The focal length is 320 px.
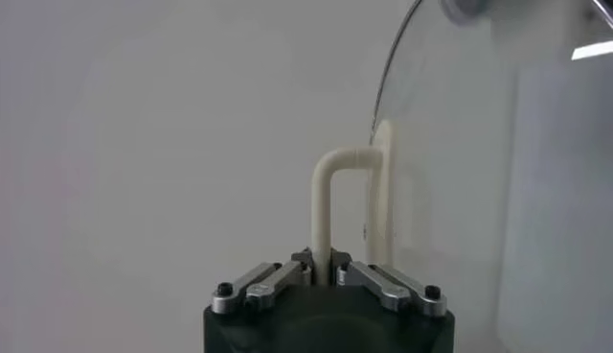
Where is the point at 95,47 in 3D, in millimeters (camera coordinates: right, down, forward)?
(-394, -240, 577)

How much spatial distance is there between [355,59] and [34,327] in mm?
816

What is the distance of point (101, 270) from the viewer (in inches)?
23.94

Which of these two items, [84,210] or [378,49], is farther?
[84,210]

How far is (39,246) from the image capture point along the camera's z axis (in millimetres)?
614

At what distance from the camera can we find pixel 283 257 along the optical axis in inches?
23.33

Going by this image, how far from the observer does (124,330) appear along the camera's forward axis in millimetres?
616

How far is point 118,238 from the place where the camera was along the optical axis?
0.600 meters

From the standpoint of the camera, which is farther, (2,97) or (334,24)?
(2,97)

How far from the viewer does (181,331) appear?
613 millimetres

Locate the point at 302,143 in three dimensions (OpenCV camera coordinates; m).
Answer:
(-0.011, -0.062, 0.570)

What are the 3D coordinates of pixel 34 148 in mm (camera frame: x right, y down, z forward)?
(-526, -57, 599)

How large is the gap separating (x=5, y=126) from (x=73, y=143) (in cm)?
13.8

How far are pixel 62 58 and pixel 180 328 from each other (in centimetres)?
55.8

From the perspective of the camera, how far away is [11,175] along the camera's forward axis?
60.6cm

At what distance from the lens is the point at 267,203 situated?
58.3cm

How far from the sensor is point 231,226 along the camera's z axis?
58.9 centimetres

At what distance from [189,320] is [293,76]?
505 mm

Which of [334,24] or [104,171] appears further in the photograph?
[104,171]

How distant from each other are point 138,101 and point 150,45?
0.340ft

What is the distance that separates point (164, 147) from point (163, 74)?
0.436 feet
